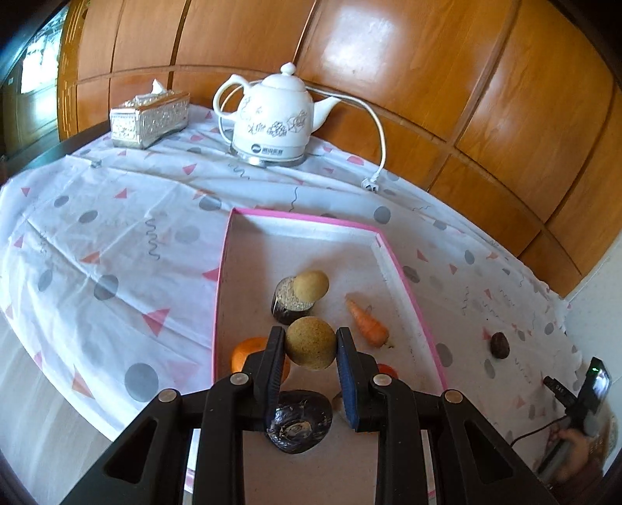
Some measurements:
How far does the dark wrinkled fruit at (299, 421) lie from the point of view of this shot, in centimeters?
12.5

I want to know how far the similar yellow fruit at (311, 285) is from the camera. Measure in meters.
0.178

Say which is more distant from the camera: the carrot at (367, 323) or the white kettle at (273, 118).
white kettle

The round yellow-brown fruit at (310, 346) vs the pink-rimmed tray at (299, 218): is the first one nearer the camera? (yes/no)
Yes

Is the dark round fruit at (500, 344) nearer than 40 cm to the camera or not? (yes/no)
Yes

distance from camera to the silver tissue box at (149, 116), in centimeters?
31.3

